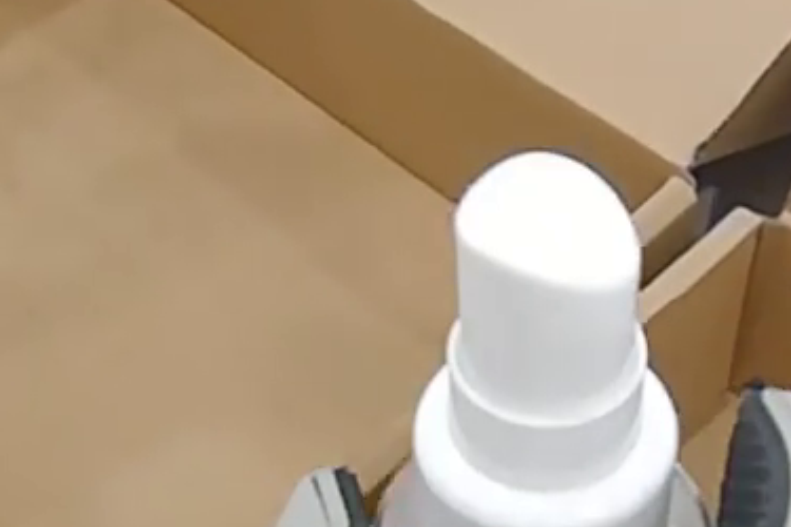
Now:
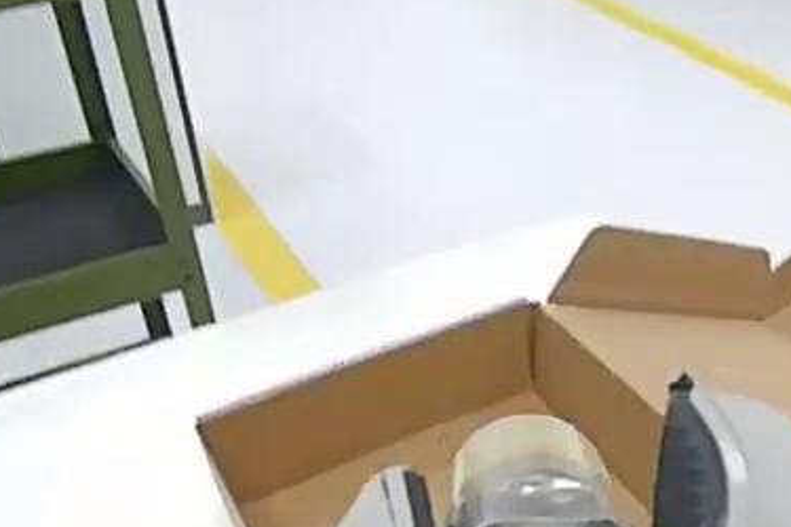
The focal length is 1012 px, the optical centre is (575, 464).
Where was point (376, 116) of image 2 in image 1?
out of view
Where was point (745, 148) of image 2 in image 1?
out of view
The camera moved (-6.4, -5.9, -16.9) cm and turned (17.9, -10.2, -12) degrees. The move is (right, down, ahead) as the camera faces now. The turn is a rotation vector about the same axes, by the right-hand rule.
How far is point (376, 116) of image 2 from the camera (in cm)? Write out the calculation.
Match in image 1: out of view, so can't triangulate
Depth by eye: about 239.8 cm
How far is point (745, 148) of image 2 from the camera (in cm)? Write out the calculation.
Match in image 1: out of view, so can't triangulate
Depth by eye: about 223.4 cm
